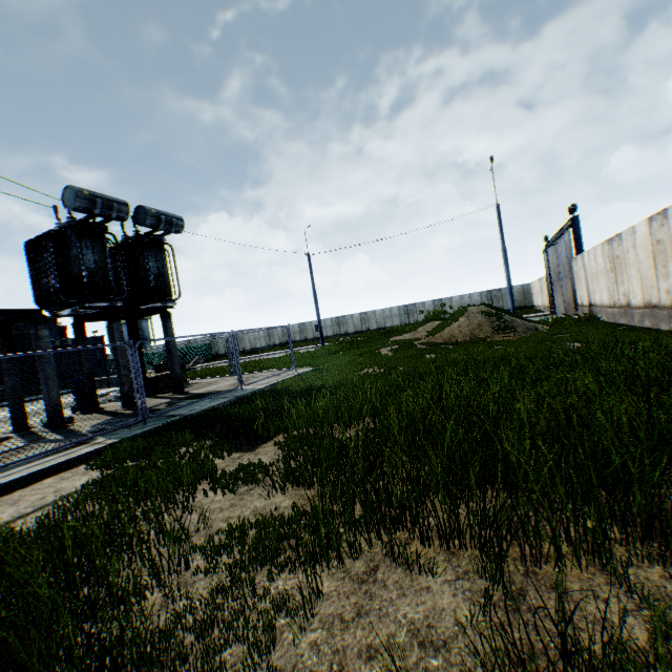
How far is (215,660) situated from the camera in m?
2.04

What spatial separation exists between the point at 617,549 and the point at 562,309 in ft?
94.5

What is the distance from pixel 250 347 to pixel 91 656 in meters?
47.5

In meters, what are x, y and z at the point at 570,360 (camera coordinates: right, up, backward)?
(5.15, -0.54, -7.37)

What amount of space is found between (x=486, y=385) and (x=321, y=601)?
15.3ft

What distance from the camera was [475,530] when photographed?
263 cm

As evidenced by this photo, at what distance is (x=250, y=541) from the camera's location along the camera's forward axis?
321cm

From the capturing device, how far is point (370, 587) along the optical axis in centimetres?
242

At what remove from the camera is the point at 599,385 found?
523 cm

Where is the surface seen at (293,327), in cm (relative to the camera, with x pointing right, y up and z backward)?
(-713, 150, -5631)

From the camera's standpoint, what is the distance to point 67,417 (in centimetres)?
1087

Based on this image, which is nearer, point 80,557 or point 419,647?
point 419,647

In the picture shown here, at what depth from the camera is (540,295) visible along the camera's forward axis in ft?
115

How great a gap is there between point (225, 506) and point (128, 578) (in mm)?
1354

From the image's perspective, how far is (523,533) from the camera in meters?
2.38

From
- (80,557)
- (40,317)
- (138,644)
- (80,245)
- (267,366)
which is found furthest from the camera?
(267,366)

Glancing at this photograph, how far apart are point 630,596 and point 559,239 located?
27.4m

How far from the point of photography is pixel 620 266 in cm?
1344

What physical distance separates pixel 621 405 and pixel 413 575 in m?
3.33

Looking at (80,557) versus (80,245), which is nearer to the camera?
(80,557)

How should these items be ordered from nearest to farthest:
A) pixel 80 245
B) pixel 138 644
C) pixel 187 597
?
pixel 138 644
pixel 187 597
pixel 80 245

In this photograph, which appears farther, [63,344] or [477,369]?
[63,344]

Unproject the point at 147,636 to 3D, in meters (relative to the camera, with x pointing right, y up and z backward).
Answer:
(-1.17, -1.87, -2.08)
